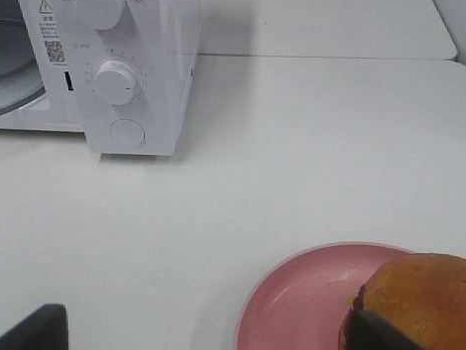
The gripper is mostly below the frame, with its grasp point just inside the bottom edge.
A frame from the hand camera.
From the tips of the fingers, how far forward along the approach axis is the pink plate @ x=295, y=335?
~216 millimetres
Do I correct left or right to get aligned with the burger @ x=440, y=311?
Right
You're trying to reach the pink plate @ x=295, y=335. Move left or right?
Right
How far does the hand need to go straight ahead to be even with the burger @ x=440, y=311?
~121 millimetres
